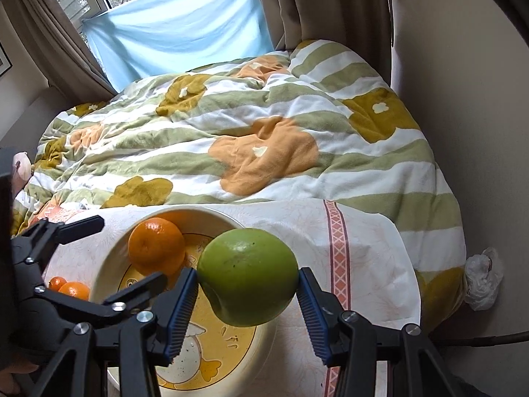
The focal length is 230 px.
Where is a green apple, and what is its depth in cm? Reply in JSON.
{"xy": [248, 276], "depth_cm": 10.1}
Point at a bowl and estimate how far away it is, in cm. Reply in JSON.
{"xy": [109, 257], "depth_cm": 21.6}
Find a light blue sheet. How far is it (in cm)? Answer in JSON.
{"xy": [179, 30], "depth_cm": 93.8}
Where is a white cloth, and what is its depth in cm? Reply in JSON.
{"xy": [366, 251], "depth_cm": 17.9}
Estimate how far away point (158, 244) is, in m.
0.19
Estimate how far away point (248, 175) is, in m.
0.51
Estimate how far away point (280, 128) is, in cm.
55.5
